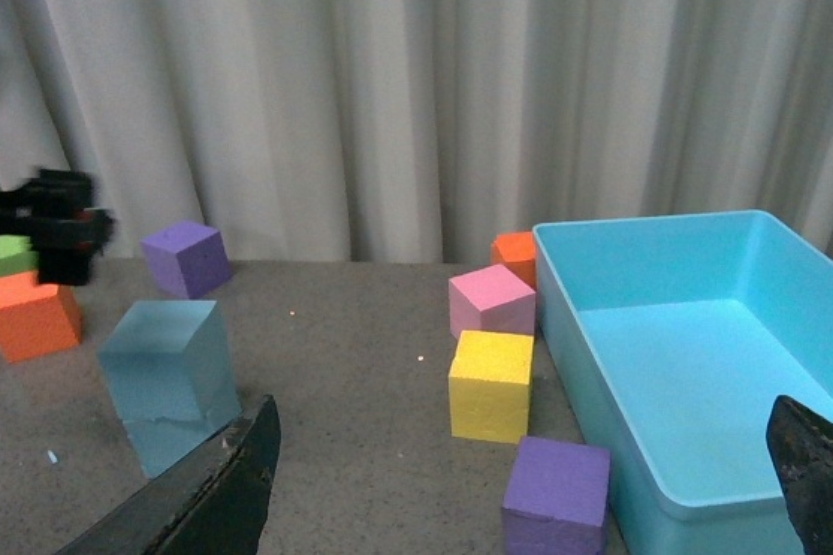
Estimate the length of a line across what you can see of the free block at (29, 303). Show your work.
Physical size ~ 8.3 cm
Opposite edges: (21, 273), (43, 353)
Size in the image = sqrt((43 - 21)**2 + (353 - 273)**2) = 83 px
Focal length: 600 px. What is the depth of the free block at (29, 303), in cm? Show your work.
Depth = focal length * physical size / size in the image = 600 * 8.3 / 83 = 60.0 cm
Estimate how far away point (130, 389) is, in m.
0.39
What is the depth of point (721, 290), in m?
0.63
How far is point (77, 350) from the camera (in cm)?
57.6
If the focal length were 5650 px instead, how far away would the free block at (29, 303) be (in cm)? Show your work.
Depth = focal length * physical size / size in the image = 5650 * 8.3 / 83 = 565.0 cm
